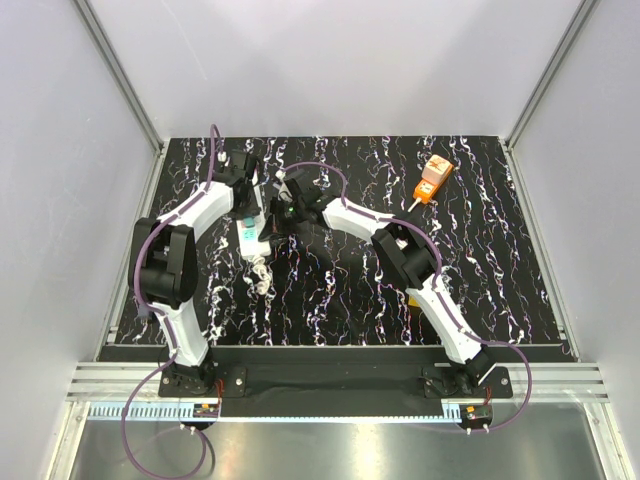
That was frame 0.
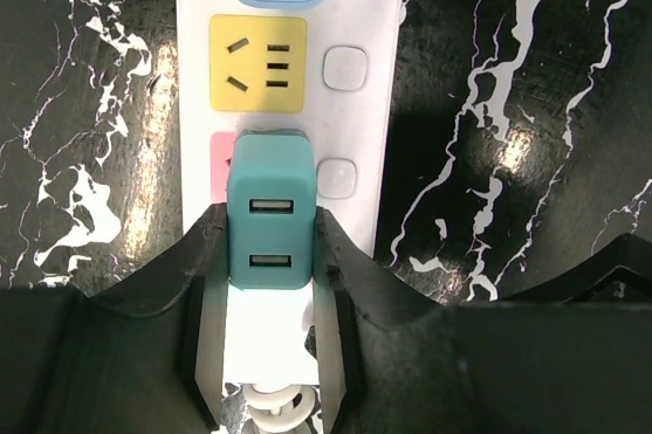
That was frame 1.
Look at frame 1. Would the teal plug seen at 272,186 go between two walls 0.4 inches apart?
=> no
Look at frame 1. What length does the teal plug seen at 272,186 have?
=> Probably 1.9 inches.
